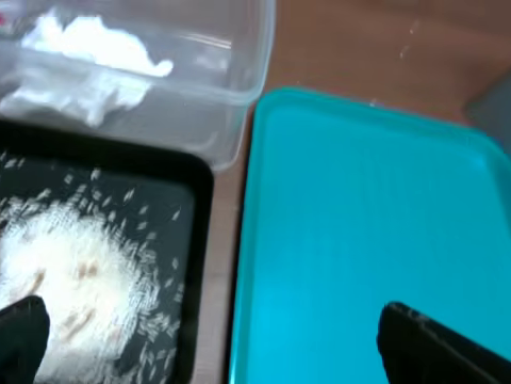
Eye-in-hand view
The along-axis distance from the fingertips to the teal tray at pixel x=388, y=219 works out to 0.223 metres.
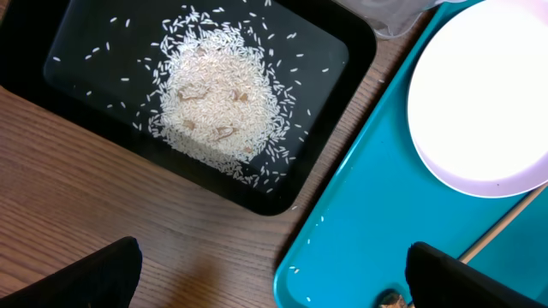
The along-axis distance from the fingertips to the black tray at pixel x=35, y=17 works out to 0.183 metres.
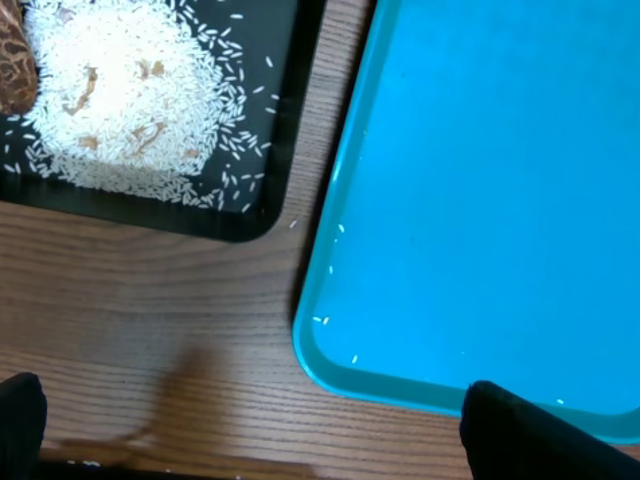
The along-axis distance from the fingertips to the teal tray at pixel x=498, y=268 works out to 0.186 metres.
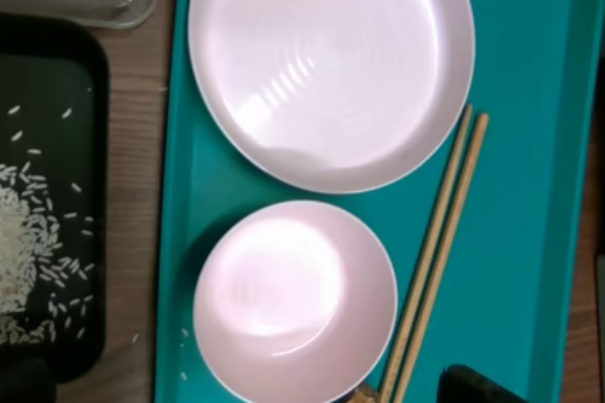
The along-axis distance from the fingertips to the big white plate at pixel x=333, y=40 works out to 0.244 metres.
